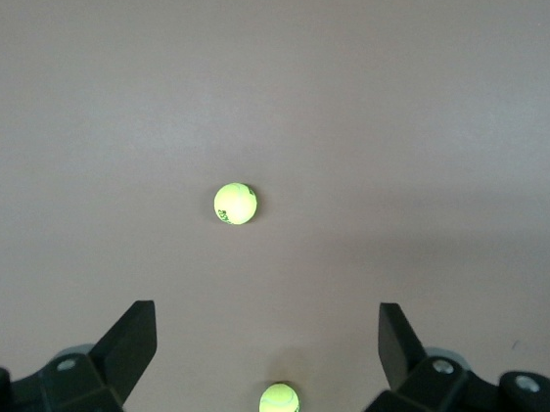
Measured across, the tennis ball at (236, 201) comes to 64 mm.
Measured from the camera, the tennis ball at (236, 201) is 593 mm away.
